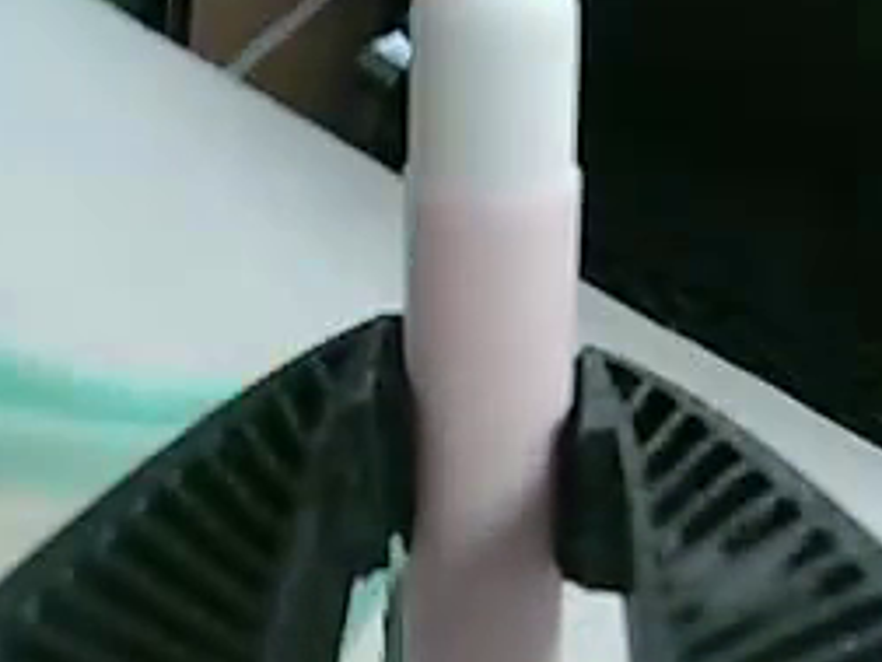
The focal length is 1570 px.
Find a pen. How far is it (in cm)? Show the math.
Pixel: (491, 155)
Endpoints: (413, 449), (556, 450)
Size in the image = √((556 − 413)² + (450 − 449)²) = 143 px
True size ≈ 1.2 cm
Distance from the camera = focal length × true size / size in the image = 1570 × 1.2 / 143 = 13.2 cm
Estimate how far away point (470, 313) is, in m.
0.13
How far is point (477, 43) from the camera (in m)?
0.12
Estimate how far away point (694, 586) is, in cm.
10.5
